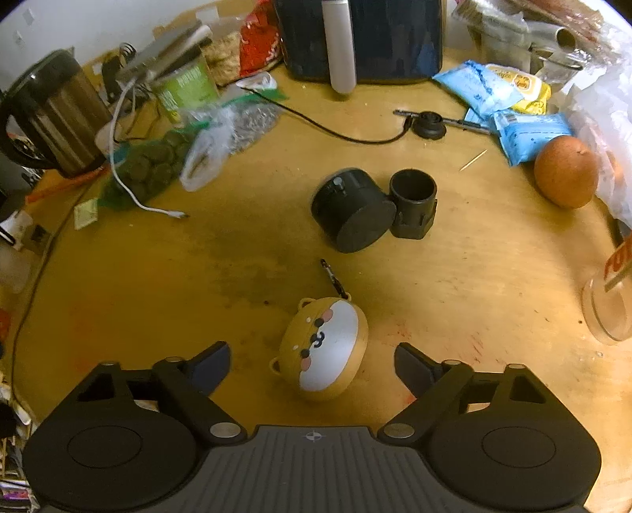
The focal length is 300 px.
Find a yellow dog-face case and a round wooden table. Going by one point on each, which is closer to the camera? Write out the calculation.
Yellow dog-face case: pixel (324, 349), depth ~ 17.2 cm
Round wooden table: pixel (198, 284), depth ~ 26.3 cm
Comparison: 17.2 < 26.3
Answer: yellow dog-face case
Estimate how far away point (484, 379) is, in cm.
7.7
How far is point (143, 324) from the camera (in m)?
0.254
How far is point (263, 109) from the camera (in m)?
0.356
